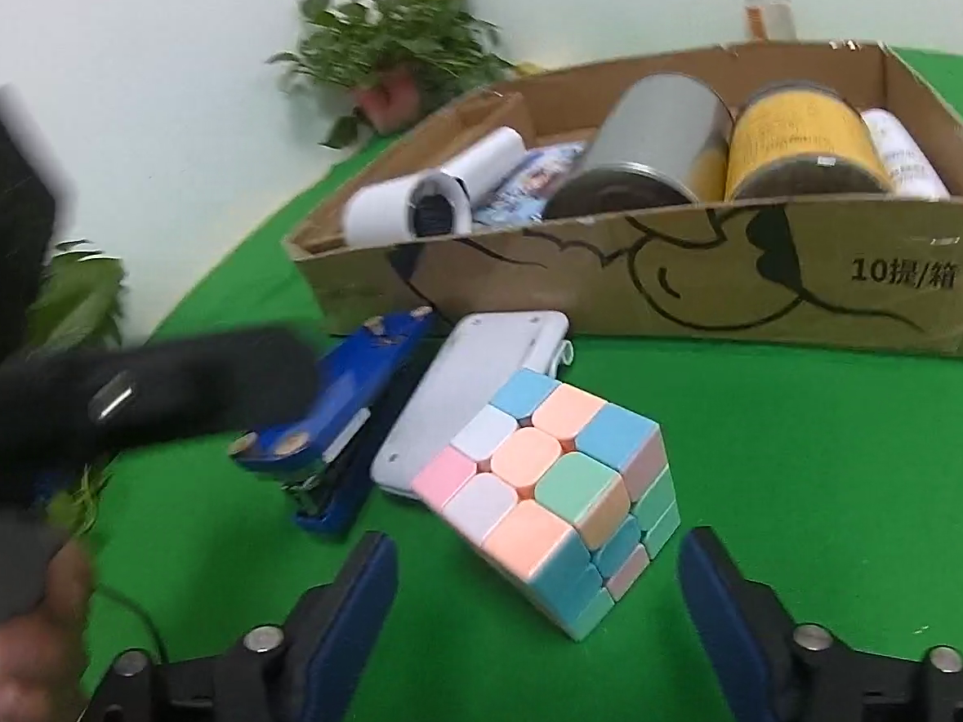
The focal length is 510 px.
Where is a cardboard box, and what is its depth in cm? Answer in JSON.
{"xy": [845, 272], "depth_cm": 17.6}
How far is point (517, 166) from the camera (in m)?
0.38
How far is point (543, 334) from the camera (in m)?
0.25
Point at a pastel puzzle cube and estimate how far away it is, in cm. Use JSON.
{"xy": [555, 483], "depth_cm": 14.4}
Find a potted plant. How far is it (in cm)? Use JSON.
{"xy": [405, 47], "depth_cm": 78.9}
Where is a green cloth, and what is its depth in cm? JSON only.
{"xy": [959, 471], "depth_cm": 14.9}
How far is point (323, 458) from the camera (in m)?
0.20
